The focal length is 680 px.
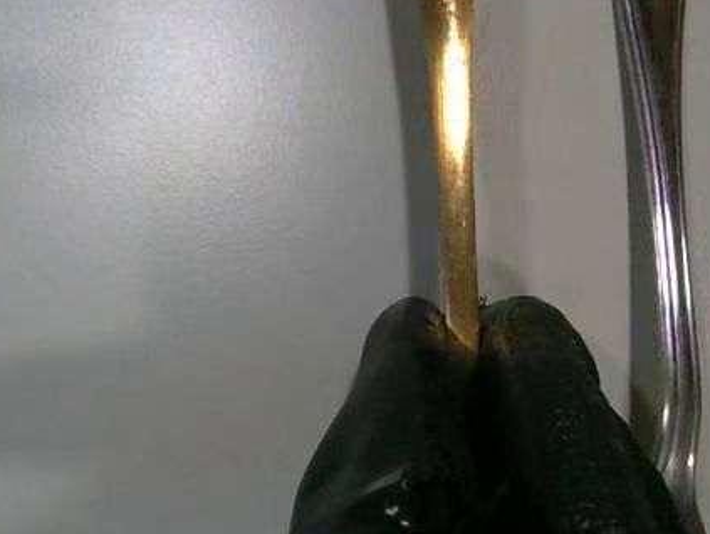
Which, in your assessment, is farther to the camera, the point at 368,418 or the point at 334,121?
the point at 334,121

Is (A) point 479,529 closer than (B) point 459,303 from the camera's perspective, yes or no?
Yes

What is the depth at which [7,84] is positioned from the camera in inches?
4.29

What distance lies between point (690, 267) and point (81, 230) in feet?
0.33

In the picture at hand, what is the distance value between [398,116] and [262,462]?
0.196 feet

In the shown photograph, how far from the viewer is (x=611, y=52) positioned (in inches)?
4.53

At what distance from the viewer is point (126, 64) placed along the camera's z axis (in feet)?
0.36

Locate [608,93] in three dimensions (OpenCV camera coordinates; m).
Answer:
(0.044, -0.030, 0.115)

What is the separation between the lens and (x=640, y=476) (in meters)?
0.06

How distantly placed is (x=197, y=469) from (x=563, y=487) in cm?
6.1

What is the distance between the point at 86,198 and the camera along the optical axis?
108mm

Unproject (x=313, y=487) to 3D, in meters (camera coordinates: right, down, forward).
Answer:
(-0.004, 0.021, 0.066)

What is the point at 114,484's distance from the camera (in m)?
0.10

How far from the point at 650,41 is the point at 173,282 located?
0.296ft

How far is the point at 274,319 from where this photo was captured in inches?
4.24

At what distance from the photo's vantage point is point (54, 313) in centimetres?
10.6

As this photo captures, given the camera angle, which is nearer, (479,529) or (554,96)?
(479,529)

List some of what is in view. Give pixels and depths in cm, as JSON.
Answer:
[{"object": "silver utensil", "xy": [655, 130], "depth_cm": 11.3}, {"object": "gold utensil", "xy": [445, 64], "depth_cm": 9.6}]
